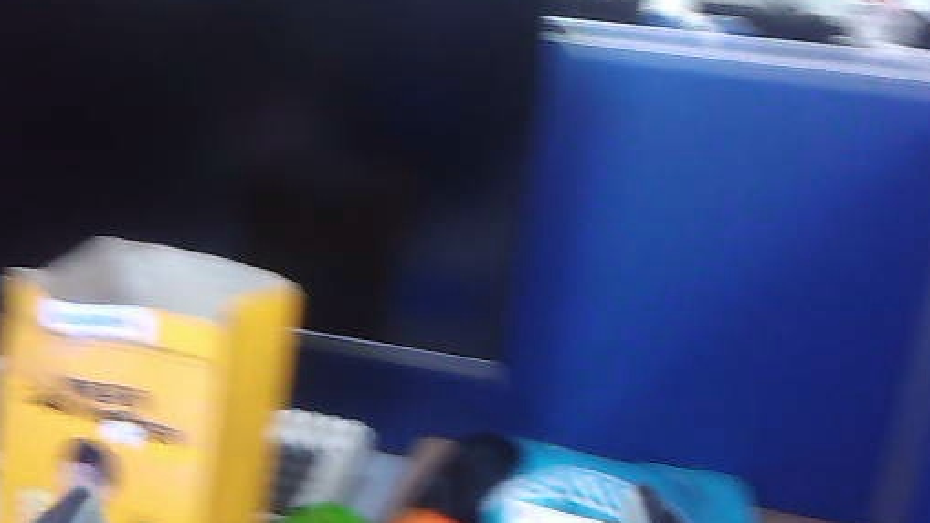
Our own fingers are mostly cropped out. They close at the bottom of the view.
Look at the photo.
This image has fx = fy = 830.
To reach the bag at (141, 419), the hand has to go left.
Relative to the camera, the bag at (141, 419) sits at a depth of 48.1 cm.
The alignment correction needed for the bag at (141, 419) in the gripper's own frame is 17.0 cm to the left and 28.9 cm down.
